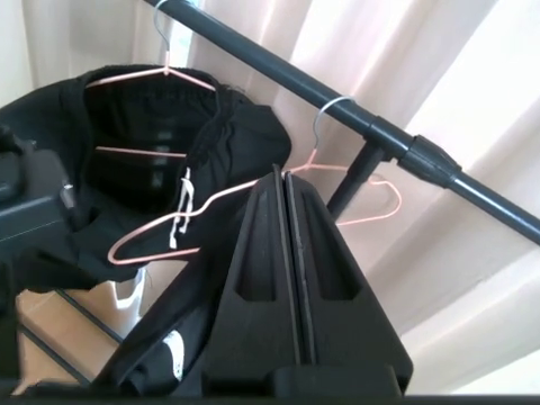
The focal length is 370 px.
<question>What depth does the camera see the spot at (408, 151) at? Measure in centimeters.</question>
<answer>33.6 cm</answer>
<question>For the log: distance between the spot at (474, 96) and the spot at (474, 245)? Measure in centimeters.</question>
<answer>23.8 cm</answer>
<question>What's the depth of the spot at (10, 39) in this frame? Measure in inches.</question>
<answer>34.5 in</answer>
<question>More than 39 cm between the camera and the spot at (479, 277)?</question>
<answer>Yes</answer>
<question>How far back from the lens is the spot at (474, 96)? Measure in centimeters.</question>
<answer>49.1 cm</answer>
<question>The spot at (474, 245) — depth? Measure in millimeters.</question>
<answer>589 mm</answer>
